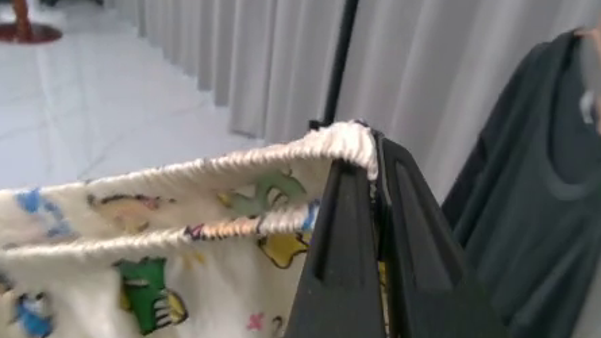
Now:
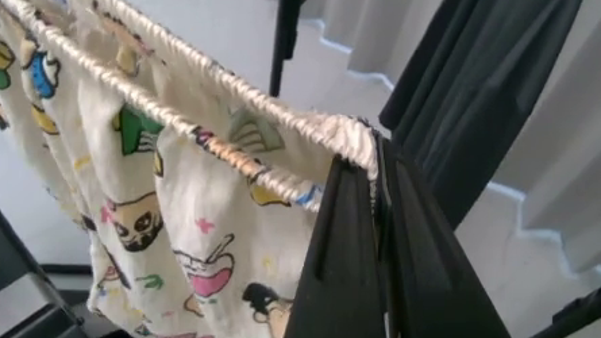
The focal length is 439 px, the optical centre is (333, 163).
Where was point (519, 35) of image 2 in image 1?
[533, 266]
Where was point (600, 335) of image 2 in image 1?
out of view
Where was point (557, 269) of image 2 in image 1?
out of view
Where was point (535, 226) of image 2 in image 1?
out of view
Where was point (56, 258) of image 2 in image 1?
out of view
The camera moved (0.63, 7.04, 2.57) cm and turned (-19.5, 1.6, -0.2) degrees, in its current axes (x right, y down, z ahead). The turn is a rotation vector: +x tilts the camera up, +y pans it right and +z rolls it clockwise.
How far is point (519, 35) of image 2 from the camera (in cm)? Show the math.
In image 1: (533, 266)
Lens distortion: small
Corrected for the turn = (533, 266) rotated by (19.5, -1.6, 0.2) degrees = (514, 115)
Parallax in y = 115 − 35 = 80 px
Pixels from centre = 115 − 163 = -48 px
Depth = (focal length × move down − pixels from centre × move ahead) / parallax = (439 × 7.04 − (-48) × 2.57) / 80 = (3090.56 − (-123.36)) / 80 = 3213.92 / 80 = 40.2 cm
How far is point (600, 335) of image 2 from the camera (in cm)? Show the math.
In image 1: out of view, so can't triangulate
Estimated depth ≈ 116.9 cm
